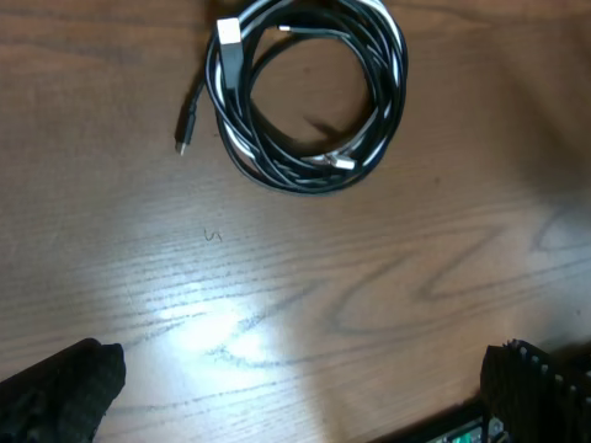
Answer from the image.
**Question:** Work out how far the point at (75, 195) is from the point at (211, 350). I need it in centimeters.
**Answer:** about 14.9 cm

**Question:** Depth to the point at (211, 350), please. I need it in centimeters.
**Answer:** about 31.2 cm

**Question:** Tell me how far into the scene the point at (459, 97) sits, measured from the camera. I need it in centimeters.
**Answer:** about 32.7 cm

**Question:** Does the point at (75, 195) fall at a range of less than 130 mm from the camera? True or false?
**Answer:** false

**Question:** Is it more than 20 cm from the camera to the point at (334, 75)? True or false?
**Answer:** true

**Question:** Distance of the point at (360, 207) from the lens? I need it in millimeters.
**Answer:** about 322 mm

